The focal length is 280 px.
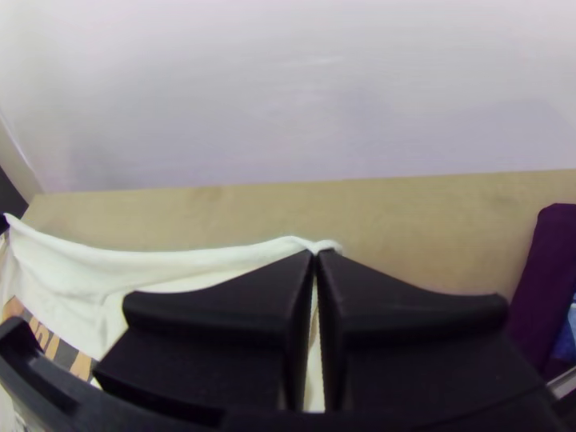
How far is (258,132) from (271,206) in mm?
160

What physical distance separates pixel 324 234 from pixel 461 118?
0.835 feet

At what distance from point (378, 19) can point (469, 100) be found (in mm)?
160

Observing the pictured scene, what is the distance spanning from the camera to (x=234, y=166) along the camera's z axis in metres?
0.436

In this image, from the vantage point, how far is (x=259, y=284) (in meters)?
0.064

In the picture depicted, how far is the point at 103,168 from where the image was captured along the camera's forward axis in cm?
51.1

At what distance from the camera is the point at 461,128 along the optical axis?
309 mm

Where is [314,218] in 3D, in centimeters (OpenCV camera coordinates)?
(2.3, 0.3, 24.4)

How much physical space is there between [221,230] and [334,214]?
10.8 cm

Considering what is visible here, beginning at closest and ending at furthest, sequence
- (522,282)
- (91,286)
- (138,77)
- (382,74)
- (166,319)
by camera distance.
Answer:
(166,319) < (522,282) < (91,286) < (382,74) < (138,77)

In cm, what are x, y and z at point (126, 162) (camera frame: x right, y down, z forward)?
(-33.1, -9.8, 47.9)

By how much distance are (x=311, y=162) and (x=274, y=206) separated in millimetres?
162

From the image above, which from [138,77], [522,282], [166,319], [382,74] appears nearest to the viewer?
[166,319]

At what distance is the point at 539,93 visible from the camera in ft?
0.749

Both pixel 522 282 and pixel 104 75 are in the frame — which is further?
pixel 104 75

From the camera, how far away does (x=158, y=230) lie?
11.11 inches

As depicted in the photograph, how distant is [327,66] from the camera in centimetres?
28.8

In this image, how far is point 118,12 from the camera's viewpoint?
9.84 inches

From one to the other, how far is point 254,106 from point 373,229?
235 mm

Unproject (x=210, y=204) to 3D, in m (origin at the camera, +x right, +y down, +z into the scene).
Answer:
(-0.084, -0.011, 0.288)

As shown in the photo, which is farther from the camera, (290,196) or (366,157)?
(366,157)

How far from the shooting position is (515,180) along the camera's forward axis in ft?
0.677
